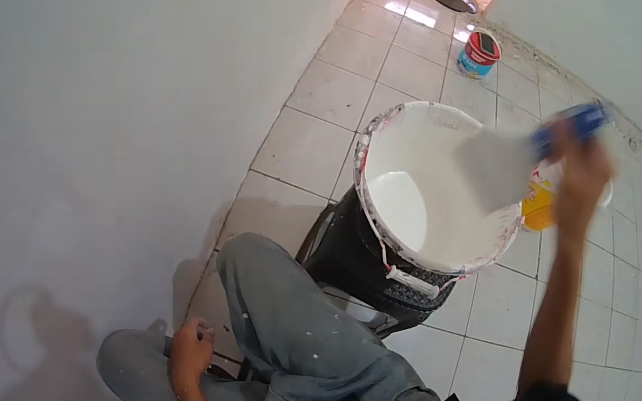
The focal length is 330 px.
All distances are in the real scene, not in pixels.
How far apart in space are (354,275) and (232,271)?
218 millimetres

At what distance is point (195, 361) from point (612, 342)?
1757 mm

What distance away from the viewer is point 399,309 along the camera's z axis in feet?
1.99

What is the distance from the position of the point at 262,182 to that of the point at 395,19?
47.12 inches

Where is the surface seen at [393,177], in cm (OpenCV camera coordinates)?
(14.4, -4.6, 64.3)

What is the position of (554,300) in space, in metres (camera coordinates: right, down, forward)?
(0.244, 0.104, 0.273)

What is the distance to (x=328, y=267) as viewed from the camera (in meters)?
0.63

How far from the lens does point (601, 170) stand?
220mm

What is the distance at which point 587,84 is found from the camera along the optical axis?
1.79 metres

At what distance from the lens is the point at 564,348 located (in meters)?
0.27

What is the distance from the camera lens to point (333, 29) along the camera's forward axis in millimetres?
1490

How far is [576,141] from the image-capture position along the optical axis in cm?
22.6

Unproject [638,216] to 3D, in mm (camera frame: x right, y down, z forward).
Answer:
(1986, 70, 1349)

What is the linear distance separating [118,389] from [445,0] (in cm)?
250.3

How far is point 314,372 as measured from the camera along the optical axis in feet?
1.44

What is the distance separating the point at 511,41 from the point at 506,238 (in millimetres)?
1971

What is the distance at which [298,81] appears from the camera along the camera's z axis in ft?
4.38
